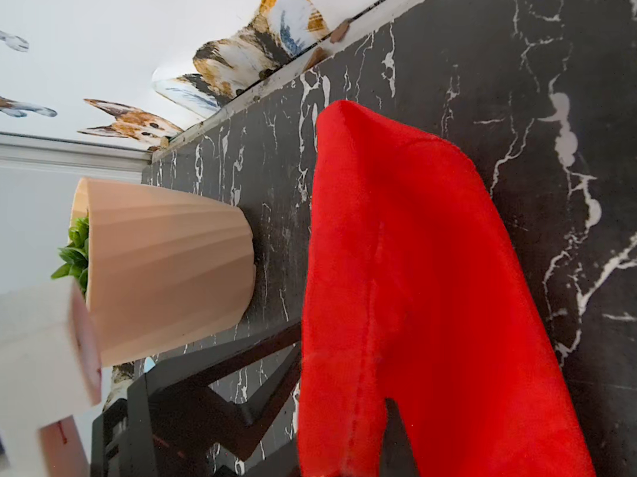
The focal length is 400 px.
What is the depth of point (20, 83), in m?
0.43
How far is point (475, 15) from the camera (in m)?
0.19
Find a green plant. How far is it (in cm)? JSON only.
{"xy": [73, 255], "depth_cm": 28.8}
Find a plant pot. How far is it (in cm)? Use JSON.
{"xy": [172, 270], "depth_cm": 28.3}
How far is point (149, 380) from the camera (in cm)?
15.9
